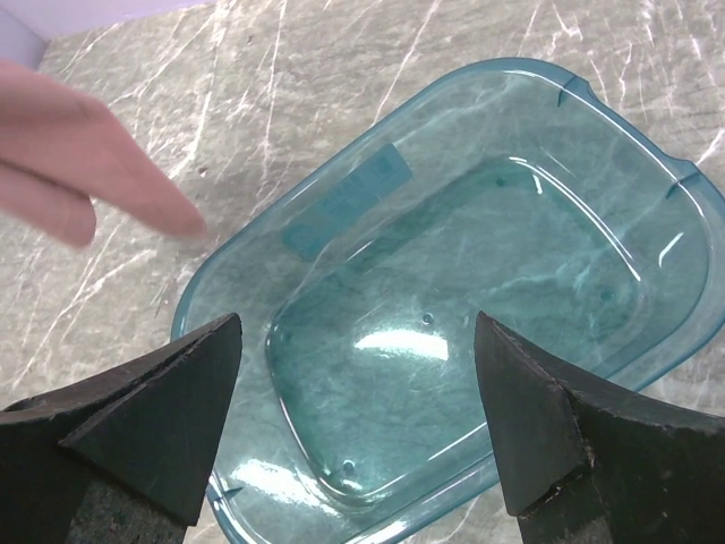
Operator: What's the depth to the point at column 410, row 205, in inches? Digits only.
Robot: 16.1
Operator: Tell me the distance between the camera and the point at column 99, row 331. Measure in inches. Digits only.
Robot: 20.2
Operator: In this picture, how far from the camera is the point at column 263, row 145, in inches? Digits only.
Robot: 20.1
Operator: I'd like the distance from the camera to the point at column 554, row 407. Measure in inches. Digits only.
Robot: 3.2
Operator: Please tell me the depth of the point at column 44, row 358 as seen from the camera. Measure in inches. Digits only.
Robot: 21.1
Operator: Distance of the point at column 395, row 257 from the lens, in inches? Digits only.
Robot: 15.7
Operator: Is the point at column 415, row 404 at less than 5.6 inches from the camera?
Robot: no
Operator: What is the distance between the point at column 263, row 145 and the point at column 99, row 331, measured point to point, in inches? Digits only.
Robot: 11.4
